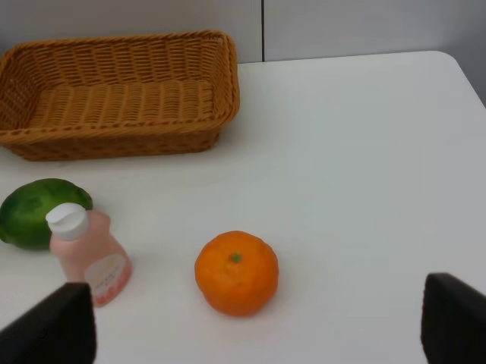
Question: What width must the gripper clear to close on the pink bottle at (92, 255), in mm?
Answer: approx. 45 millimeters

